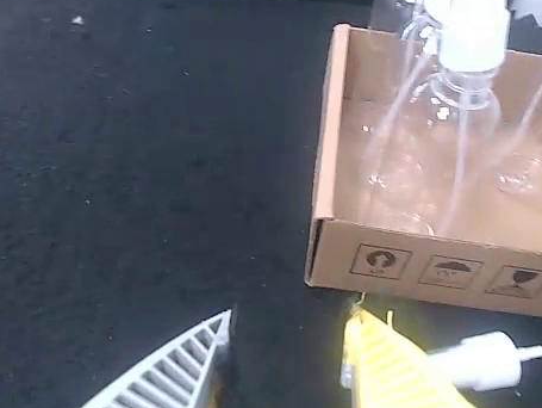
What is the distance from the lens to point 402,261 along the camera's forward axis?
0.238 metres

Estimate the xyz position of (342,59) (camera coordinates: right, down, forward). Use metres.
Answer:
(0.039, -0.078, 0.295)

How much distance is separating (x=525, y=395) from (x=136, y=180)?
0.730ft

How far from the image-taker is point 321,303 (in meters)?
0.260

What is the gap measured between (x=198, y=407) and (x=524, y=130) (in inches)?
12.32

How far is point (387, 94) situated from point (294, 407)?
0.201 meters

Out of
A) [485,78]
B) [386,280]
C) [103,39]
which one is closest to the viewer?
[485,78]

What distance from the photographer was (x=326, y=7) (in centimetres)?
43.0

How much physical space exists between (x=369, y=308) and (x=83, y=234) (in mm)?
148

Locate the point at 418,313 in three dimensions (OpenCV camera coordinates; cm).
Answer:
(7.2, 5.3, 25.9)

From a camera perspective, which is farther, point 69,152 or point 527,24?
point 527,24

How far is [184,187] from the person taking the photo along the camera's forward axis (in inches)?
11.87

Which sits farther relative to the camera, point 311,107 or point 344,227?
point 311,107

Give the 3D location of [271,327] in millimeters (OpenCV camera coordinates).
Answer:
(0, 58, 251)

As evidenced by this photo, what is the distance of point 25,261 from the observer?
26.5 cm

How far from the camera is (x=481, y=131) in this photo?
0.222 meters

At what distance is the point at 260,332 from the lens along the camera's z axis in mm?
249

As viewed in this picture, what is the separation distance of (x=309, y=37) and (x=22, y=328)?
27.5 cm

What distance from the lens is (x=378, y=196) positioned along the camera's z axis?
0.996ft

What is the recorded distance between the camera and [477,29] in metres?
0.187

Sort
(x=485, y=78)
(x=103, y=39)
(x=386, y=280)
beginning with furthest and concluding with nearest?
(x=103, y=39) > (x=386, y=280) > (x=485, y=78)

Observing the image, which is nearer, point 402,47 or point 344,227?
point 344,227

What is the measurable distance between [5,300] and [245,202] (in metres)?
0.126
